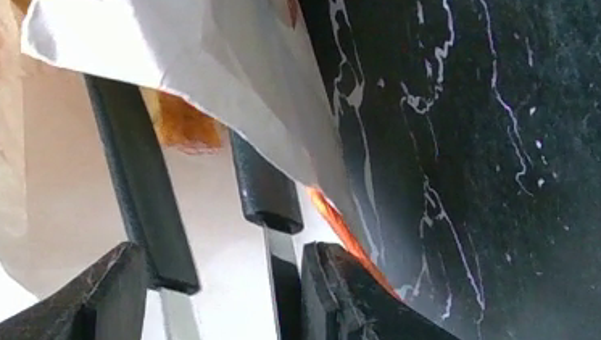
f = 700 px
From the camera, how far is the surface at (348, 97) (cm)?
25.4
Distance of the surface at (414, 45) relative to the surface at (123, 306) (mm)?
109
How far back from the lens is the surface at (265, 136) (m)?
0.150
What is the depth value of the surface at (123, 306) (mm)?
139
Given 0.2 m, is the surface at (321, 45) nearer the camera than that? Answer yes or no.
no
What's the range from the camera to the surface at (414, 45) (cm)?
19.7
